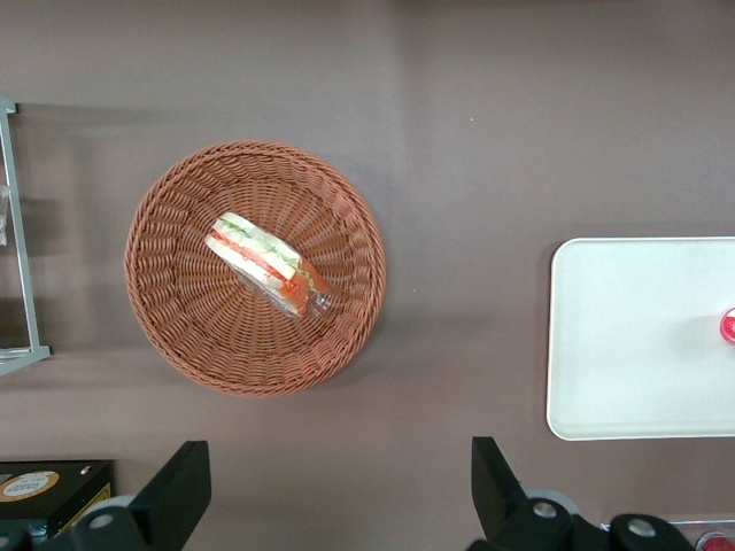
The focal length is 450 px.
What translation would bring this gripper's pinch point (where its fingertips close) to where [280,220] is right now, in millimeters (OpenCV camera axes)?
(-97, -127, 377)

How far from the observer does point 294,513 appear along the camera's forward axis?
0.59 metres

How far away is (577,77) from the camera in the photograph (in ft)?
1.78

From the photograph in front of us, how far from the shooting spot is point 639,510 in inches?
23.64

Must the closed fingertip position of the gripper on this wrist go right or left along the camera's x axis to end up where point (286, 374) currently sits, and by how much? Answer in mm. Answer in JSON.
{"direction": "left", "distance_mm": 89}

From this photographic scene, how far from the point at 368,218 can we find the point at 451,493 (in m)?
0.38

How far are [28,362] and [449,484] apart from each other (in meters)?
0.55

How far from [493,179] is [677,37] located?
279 mm

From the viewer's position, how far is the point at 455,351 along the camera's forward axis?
0.57 meters

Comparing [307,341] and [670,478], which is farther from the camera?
[670,478]

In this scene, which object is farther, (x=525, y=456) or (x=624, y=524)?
(x=525, y=456)

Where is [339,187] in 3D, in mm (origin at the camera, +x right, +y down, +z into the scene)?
(-35, -105, 494)

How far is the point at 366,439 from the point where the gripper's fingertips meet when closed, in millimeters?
446

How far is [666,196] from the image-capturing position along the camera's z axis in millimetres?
559

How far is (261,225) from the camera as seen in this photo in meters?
0.53

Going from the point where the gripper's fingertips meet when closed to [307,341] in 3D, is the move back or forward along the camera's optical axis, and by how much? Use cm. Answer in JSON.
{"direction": "forward", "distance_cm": 39.3}

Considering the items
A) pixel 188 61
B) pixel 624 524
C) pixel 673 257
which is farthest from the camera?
pixel 673 257

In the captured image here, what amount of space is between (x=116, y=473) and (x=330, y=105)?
21.60 inches

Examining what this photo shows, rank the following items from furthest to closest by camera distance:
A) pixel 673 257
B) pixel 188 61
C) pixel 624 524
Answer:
1. pixel 673 257
2. pixel 188 61
3. pixel 624 524

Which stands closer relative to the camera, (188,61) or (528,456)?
(188,61)

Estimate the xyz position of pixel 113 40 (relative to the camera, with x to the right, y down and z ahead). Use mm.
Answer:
(-307, -288, 527)

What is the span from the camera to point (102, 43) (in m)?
0.53

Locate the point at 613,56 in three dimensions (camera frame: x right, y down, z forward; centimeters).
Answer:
(29.7, -27.6, 54.1)

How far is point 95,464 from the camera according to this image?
56.1cm

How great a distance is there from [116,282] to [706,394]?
2.555 feet

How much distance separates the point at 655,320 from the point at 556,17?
39.9cm

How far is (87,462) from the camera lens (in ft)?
1.86
